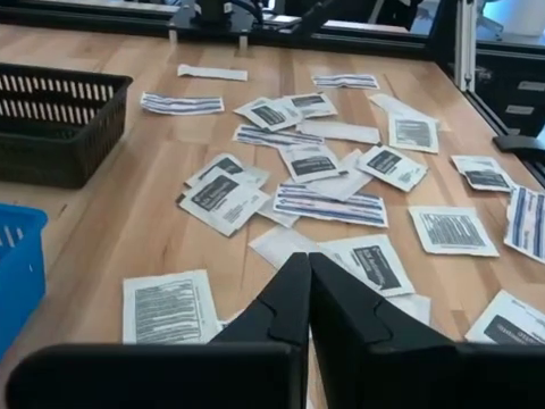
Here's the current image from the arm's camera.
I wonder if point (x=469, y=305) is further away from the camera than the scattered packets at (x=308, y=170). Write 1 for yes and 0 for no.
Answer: 0
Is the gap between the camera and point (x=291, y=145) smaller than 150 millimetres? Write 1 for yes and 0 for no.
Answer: 0
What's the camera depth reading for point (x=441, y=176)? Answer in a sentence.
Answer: Point (x=441, y=176) sits about 339 millimetres away.
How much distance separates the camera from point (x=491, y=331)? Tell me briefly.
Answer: About 215 millimetres from the camera.
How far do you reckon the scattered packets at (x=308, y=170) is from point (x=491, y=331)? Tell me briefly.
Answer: Just about 182 millimetres.
